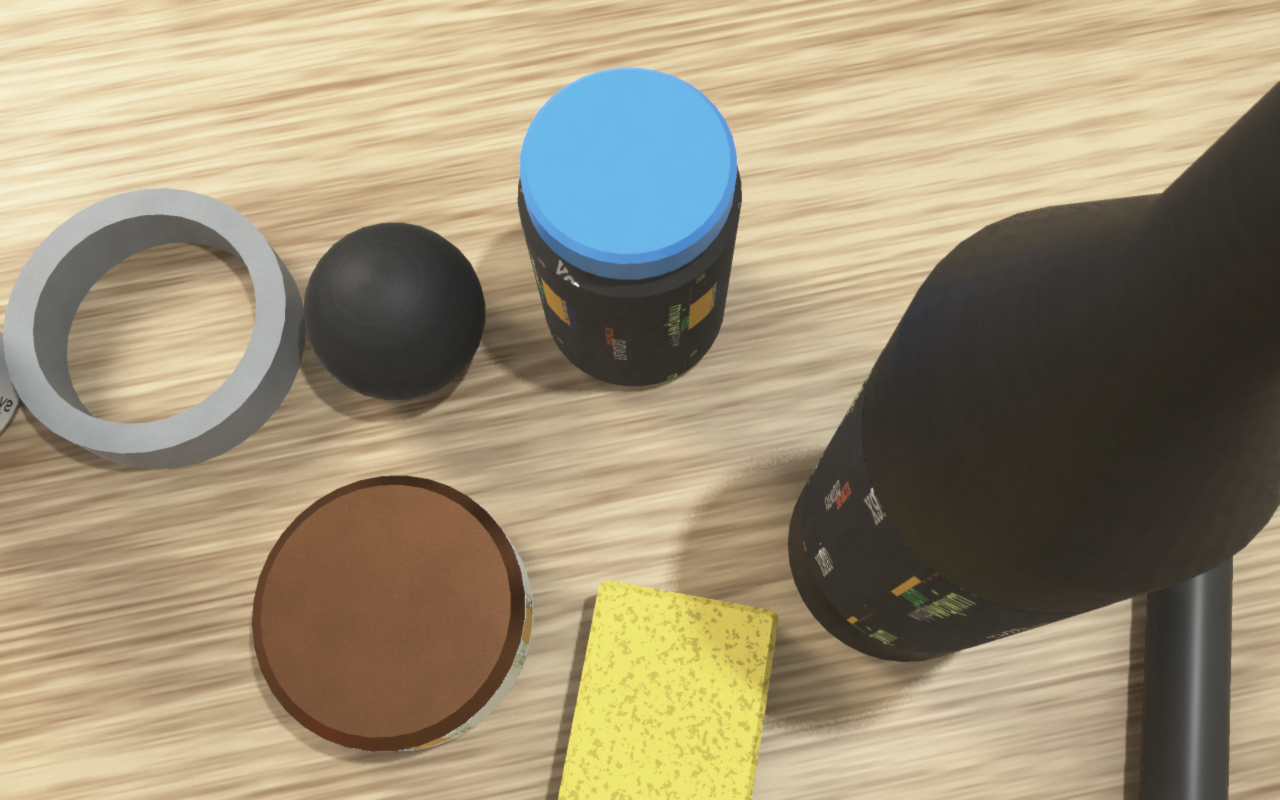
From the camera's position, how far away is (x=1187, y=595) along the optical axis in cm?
37.0

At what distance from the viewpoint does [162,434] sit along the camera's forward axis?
389 millimetres

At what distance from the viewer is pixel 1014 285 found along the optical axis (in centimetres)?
19.5

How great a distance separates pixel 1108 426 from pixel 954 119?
29.0 cm

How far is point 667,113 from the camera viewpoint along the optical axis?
32.2cm

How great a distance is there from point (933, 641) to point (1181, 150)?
0.23 meters

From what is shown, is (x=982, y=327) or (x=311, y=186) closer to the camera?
(x=982, y=327)

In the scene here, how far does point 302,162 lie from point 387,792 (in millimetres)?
230

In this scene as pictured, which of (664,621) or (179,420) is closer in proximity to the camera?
(664,621)

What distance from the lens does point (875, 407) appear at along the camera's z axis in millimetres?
241

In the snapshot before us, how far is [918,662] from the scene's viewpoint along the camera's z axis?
38.8cm

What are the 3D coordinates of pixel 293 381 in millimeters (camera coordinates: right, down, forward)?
(-123, -7, 418)

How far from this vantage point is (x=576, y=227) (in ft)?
1.03

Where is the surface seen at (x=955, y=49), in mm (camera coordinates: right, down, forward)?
(122, -135, 453)

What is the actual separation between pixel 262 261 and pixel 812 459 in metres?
0.20

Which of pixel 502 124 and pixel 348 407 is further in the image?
pixel 502 124

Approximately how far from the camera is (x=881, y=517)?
25.5 centimetres
